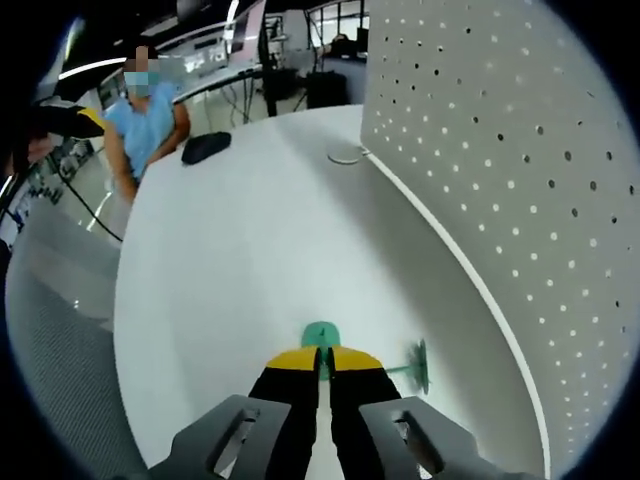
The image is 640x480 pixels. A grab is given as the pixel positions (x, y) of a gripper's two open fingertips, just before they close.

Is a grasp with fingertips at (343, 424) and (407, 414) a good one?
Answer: No

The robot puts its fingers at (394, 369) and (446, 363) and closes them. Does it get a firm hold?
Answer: Yes

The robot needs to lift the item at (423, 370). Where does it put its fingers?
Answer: [[407, 369], [435, 365]]

